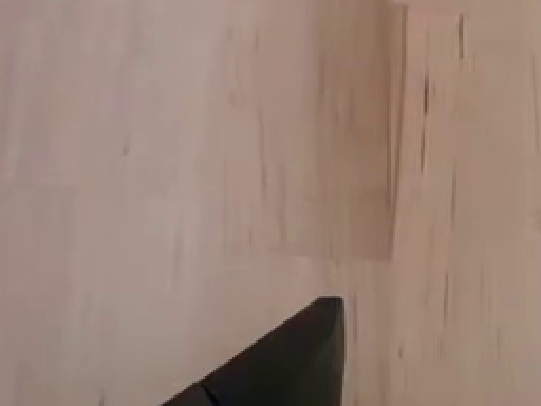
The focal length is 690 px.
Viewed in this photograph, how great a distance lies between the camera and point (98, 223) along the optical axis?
165mm

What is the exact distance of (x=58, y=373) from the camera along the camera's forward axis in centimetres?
15.6

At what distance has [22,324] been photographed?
0.16 metres

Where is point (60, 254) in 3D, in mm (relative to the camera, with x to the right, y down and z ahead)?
(-45, 11, 163)

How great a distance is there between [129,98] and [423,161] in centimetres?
7.4

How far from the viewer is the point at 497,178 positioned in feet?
0.58

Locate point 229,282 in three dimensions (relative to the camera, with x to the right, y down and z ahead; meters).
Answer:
(-0.009, 0.018, 0.164)

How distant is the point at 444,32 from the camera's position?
0.616 feet

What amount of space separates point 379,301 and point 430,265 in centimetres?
1.6

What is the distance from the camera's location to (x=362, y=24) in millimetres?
186

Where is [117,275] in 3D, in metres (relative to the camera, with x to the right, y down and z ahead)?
(-0.033, 0.016, 0.163)

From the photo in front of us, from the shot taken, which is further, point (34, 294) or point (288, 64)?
point (288, 64)

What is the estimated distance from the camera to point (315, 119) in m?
0.18

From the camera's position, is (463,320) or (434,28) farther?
(434,28)

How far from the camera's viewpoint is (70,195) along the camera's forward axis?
6.56 inches

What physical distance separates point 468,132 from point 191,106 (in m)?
0.07

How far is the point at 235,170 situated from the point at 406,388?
6.7 centimetres

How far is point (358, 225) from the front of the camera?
0.560ft

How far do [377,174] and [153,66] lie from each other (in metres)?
0.06

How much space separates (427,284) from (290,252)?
0.04 metres
